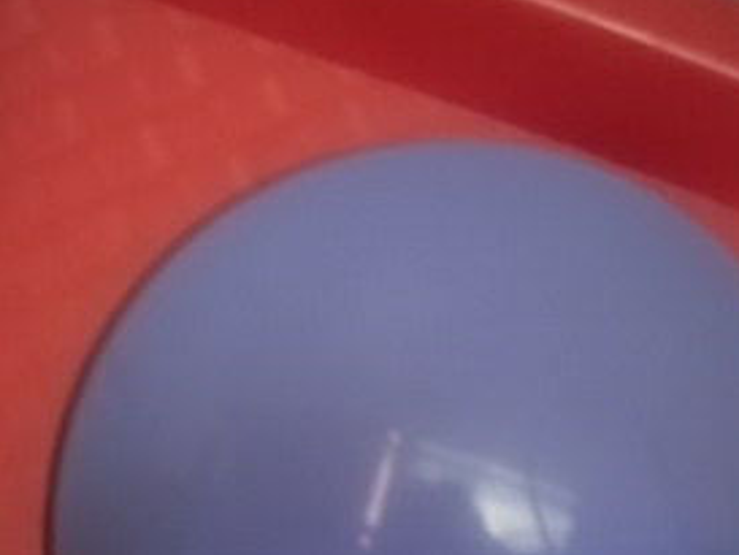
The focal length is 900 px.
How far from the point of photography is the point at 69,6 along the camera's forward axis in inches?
4.88

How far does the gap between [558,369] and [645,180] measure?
0.050 m

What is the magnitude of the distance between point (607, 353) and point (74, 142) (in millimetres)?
75

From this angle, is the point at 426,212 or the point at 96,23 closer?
the point at 426,212

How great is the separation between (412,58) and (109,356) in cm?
5.8

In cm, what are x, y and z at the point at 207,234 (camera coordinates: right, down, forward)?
(-1.5, -0.4, 8.3)

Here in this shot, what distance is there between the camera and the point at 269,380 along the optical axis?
7.7cm

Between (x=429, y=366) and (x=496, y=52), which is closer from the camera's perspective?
(x=429, y=366)

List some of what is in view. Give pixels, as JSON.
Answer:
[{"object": "dome", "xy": [450, 529]}]

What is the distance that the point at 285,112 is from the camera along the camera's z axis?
0.393ft

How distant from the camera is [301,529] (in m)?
0.074

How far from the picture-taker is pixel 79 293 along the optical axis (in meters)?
0.113

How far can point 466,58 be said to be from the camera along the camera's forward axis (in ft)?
0.377

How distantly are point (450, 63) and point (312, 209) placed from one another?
0.140ft

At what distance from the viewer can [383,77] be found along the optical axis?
0.120 m

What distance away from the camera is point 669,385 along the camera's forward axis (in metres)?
0.076

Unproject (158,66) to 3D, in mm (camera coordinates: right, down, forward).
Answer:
(-27, -27, 122)
